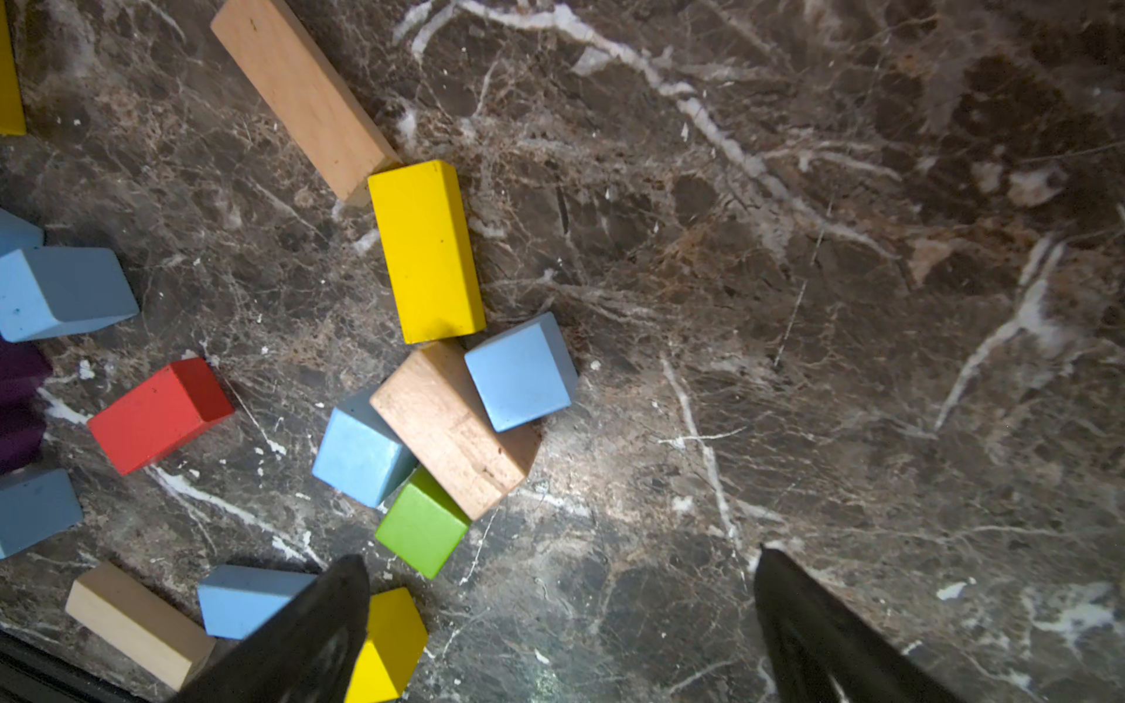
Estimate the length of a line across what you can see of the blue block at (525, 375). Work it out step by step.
Real span ≈ 3.0 cm
Opposite edges: (507, 331), (542, 416)
Span in the image = √((542 − 507)² + (416 − 331)²) = 92 px
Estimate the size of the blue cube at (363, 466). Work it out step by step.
Real span ≈ 3.7 cm
Opposite edges: (332, 412), (383, 499)
Span in the image = √((383 − 332)² + (499 − 412)²) = 101 px
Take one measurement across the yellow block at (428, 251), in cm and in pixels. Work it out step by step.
Real span ≈ 3.2 cm
Opposite edges: (387, 261), (469, 243)
Span in the image = √((469 − 387)² + (261 − 243)²) = 84 px
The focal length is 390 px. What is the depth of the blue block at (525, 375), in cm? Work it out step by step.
Distance from the camera = focal length × real span / span in the image = 390 × 3.0 / 92 = 12.7 cm
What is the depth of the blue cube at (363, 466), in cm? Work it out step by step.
Distance from the camera = focal length × real span / span in the image = 390 × 3.7 / 101 = 14.3 cm
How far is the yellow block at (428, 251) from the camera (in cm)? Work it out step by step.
Distance from the camera = focal length × real span / span in the image = 390 × 3.2 / 84 = 14.9 cm
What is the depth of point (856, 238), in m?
0.142
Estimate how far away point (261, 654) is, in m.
0.065
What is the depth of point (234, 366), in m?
0.186
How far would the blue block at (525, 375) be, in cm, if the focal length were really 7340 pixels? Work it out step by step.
Distance from the camera = focal length × real span / span in the image = 7340 × 3.0 / 92 = 239.3 cm
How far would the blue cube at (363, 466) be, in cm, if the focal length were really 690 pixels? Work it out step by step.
Distance from the camera = focal length × real span / span in the image = 690 × 3.7 / 101 = 25.3 cm
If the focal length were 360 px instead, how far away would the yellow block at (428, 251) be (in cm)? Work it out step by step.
Distance from the camera = focal length × real span / span in the image = 360 × 3.2 / 84 = 13.7 cm
